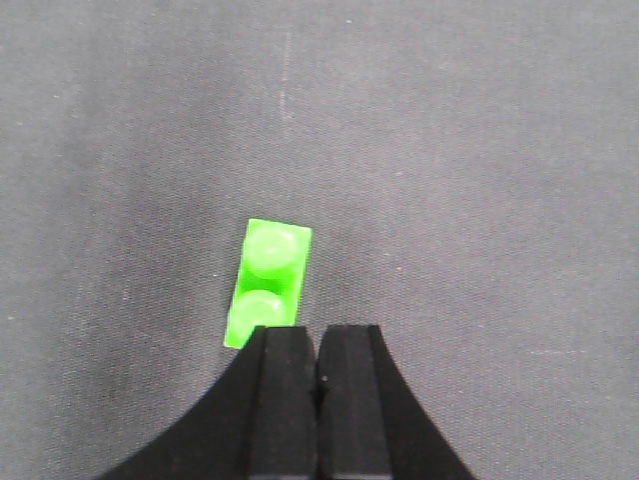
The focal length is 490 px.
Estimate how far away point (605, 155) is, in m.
0.272
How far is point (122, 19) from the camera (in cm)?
30.2
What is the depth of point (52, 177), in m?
0.286
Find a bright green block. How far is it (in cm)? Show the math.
Position in the image: (276, 247)
Endpoints: (237, 280), (300, 293)
Size in the image = √((300 − 237)² + (293 − 280)²) = 64 px
Physical size ≈ 3.1 cm
Distance from the camera = focal length × physical size ÷ size in the image = 490 × 3.1 ÷ 64 = 23.7 cm
